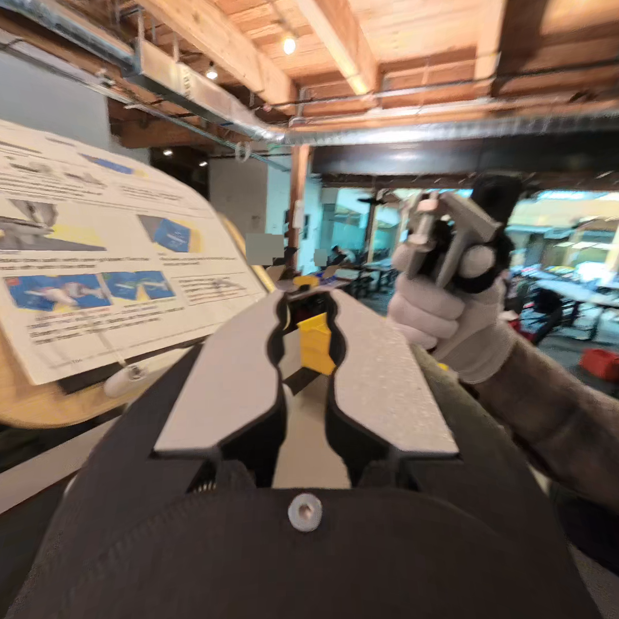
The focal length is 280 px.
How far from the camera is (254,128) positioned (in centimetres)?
390.0

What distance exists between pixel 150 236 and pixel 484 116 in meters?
4.031

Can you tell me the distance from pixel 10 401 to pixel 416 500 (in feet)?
0.800

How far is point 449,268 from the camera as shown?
218 millimetres

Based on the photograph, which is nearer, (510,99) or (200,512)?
(200,512)

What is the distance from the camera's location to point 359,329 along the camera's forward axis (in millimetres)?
100

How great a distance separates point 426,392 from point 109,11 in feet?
15.452

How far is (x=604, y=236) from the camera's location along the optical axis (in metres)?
5.015

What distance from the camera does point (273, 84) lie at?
12.340 feet

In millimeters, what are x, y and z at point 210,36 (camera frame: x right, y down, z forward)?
(-982, -2694, 2851)

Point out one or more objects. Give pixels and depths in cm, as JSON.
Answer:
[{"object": "yellow box", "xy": [315, 345], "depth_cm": 59.8}, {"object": "bolt", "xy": [422, 229], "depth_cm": 18.6}]

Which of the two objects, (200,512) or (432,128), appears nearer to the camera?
(200,512)

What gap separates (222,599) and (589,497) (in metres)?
0.423

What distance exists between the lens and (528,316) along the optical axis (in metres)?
5.018

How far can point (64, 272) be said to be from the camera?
0.240 m

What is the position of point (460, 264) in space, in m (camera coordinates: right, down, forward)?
(0.120, -0.035, 0.225)

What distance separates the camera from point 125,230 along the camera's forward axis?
1.012 ft

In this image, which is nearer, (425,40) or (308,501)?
(308,501)
